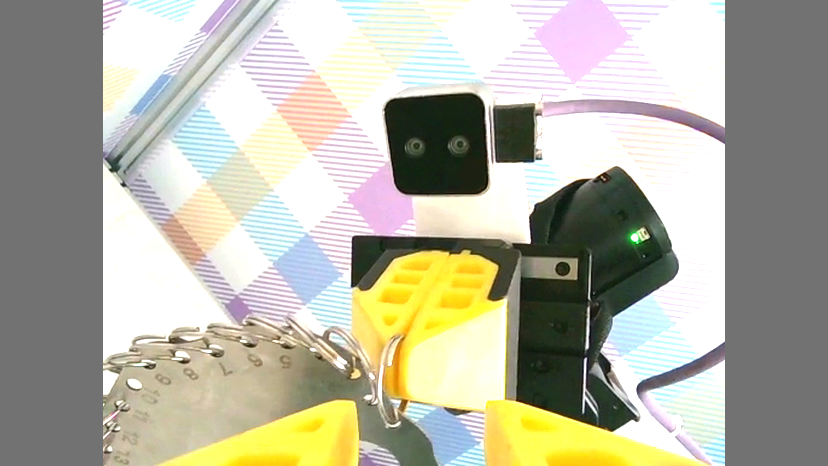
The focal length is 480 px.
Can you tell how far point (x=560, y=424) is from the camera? 7.7 centimeters
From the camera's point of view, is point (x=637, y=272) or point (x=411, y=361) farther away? point (x=637, y=272)
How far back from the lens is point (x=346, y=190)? 73.6 centimeters
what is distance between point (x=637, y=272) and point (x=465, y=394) 16.2 centimeters
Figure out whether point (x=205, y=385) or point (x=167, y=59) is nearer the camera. point (x=205, y=385)
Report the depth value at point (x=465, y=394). 12.9 centimeters
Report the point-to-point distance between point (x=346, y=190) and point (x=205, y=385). 61.3 centimeters
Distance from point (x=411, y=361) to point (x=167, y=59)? 72.5 centimeters
